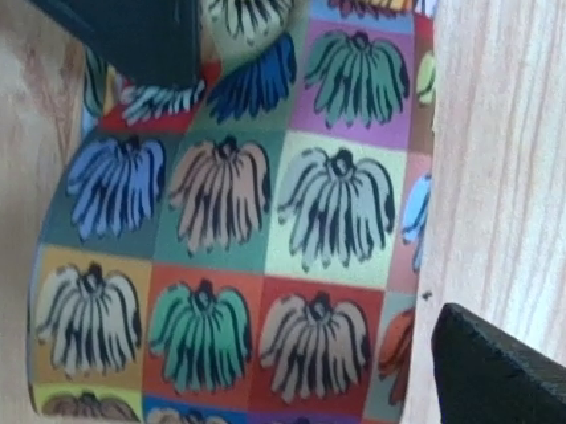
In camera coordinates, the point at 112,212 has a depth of 12.8 centimeters.
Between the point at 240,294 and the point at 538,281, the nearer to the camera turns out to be the point at 240,294.
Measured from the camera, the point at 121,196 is 12.9 centimeters away.
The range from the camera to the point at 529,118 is 19.6 centimeters.
